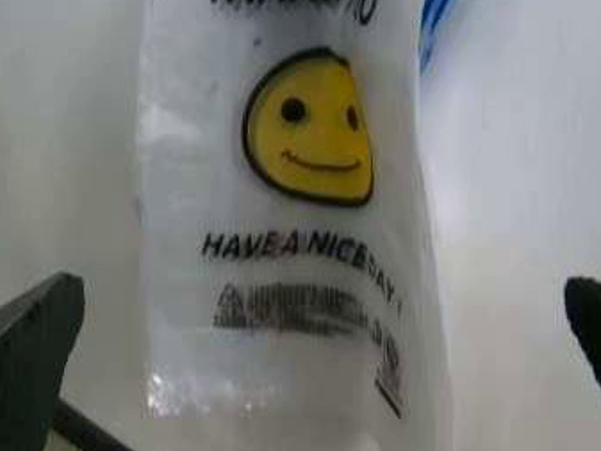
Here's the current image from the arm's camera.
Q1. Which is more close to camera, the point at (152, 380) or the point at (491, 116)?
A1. The point at (491, 116).

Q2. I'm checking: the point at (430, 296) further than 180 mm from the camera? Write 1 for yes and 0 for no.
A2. 1

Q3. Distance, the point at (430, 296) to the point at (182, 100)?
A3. 217 mm.

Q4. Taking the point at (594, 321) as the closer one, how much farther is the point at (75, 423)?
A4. 691 mm.

